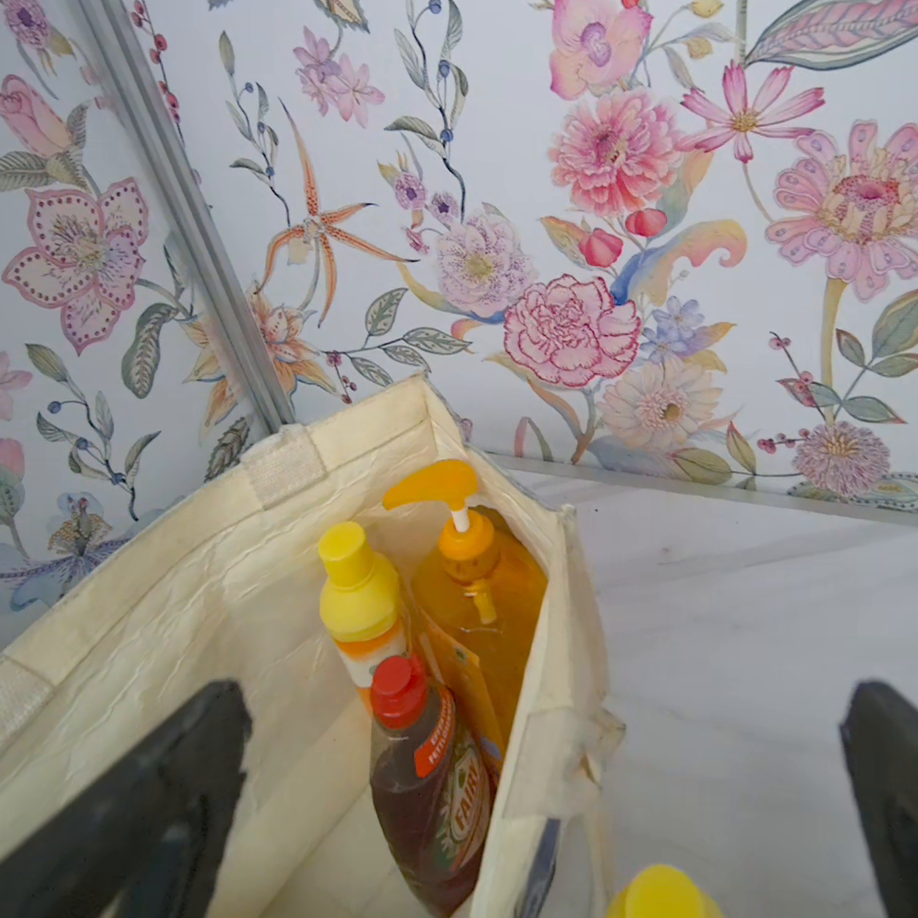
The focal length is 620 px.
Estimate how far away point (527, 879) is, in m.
0.231
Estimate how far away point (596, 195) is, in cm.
58.3
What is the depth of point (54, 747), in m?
0.291
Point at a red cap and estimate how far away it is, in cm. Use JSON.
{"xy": [399, 682], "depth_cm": 32.8}
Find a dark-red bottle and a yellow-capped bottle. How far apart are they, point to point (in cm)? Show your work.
Dark-red bottle: pixel (429, 778), depth ≈ 34.0 cm
Yellow-capped bottle: pixel (362, 589), depth ≈ 36.7 cm
Gap across the image ≈ 9.8 cm
Depth gap = 36.7 - 34.0 = 2.7 cm
Straight-line distance = √(gap across the image² + depth gap²) = √(9.8² + 2.7²) = 10.2 cm
